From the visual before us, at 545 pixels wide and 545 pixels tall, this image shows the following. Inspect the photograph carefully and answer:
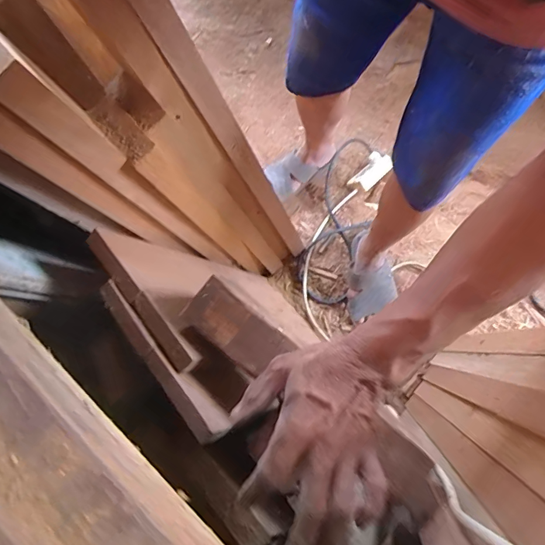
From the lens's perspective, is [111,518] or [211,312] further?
[211,312]

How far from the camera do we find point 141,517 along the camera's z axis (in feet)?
0.583

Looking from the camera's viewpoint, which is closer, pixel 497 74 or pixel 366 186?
pixel 497 74

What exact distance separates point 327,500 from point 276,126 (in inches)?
46.42

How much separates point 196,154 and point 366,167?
0.715 meters

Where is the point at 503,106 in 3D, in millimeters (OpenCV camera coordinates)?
(283, -204, 507)

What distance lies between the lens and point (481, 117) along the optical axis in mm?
520

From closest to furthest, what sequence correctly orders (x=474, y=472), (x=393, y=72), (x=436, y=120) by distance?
1. (x=474, y=472)
2. (x=436, y=120)
3. (x=393, y=72)

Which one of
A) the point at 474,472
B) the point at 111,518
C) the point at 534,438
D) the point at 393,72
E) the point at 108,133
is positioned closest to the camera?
the point at 111,518

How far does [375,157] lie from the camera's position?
3.900ft

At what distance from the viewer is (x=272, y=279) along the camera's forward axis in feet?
3.360

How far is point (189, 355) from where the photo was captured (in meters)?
0.462

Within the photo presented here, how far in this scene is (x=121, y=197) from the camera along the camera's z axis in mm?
507

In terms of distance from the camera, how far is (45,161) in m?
0.402

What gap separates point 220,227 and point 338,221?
45.3 centimetres

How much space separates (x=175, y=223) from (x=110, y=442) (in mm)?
458

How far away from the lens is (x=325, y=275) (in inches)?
40.83

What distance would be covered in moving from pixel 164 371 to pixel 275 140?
0.964m

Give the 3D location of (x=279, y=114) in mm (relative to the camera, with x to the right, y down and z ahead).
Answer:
(24, -515, 1348)

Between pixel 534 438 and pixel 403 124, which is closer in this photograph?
pixel 534 438

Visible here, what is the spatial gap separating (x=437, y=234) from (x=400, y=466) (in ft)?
2.634

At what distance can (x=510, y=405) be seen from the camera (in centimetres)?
40.2

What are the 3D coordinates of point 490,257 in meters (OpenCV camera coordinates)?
(0.160, -0.011, 0.304)
